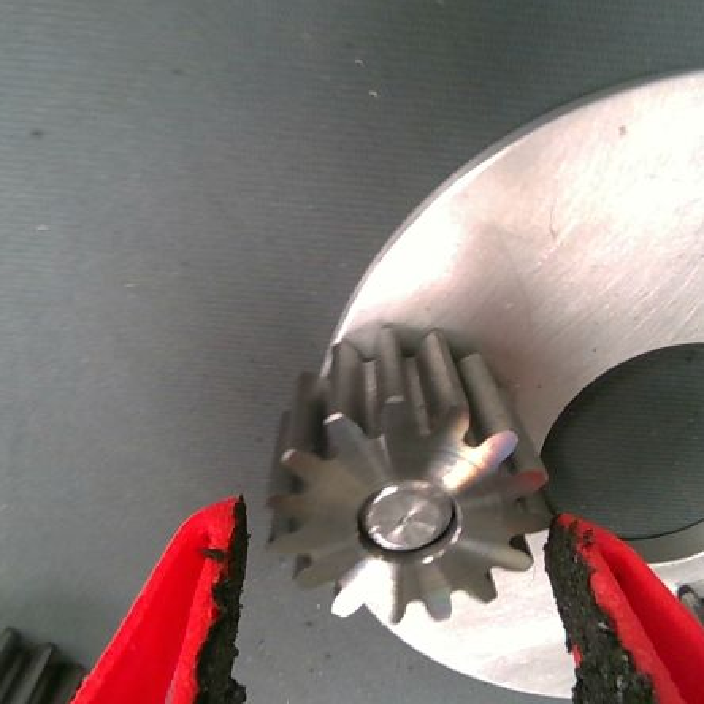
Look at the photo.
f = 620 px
Query: Please work out how wide the smaller gear is. I need it in centimetres. A rough figure will do. Say it as you would aloud.
Result: Four centimetres
